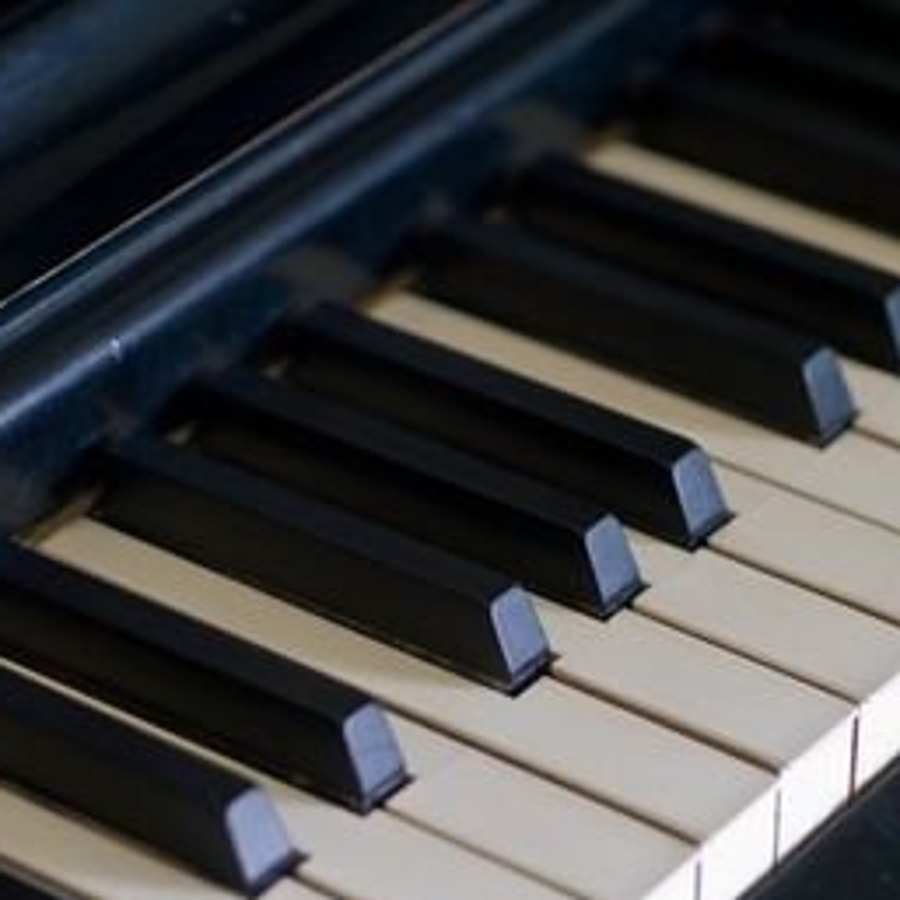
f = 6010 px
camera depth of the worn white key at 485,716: 1.026 m
